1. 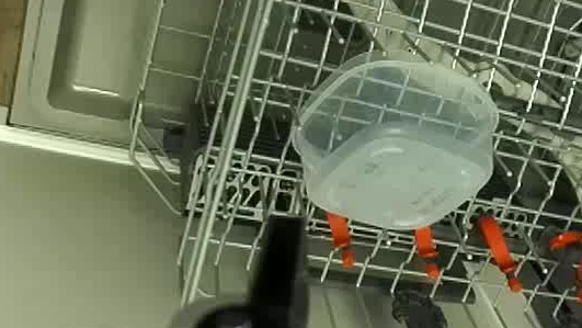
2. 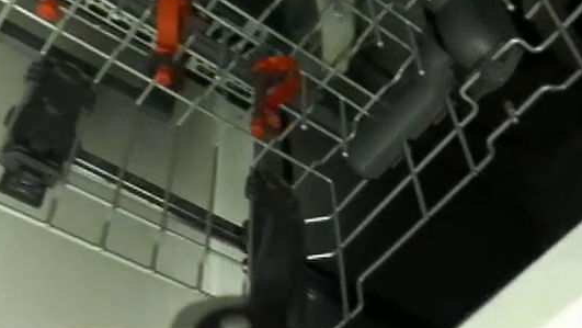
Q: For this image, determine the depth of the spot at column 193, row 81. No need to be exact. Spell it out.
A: seven hundred sixty-one millimetres
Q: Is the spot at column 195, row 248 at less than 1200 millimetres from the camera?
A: yes
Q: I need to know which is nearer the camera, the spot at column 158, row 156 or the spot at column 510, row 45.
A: the spot at column 510, row 45
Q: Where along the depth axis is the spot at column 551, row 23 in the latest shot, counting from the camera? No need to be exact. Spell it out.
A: six hundred forty-seven millimetres
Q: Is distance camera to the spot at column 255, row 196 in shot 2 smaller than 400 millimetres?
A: no
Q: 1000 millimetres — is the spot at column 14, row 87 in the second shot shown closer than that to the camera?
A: yes
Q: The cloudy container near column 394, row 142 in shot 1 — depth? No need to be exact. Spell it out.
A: six hundred twenty millimetres
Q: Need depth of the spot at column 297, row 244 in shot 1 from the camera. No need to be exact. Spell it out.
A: one hundred forty-two millimetres
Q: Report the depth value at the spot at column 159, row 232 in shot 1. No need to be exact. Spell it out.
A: one thousand ninety-three millimetres
